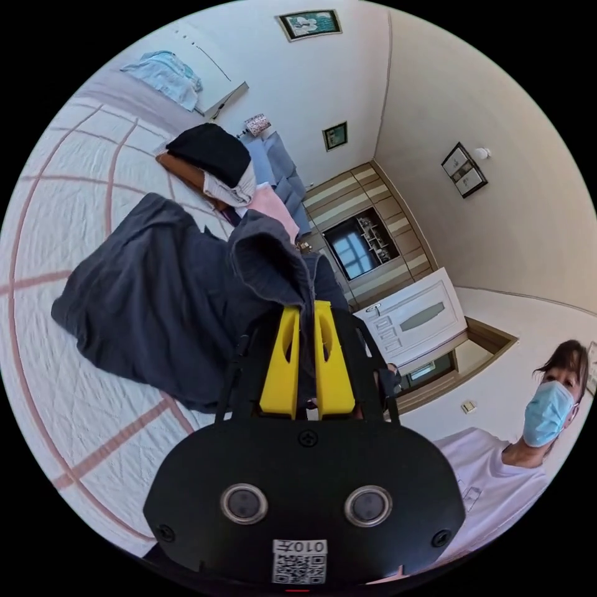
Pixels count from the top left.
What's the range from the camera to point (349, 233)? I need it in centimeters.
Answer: 381.0
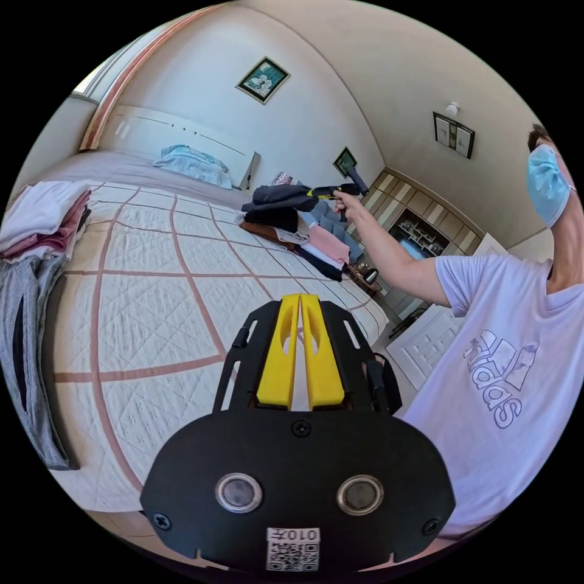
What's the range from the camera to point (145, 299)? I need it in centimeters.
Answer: 22.6
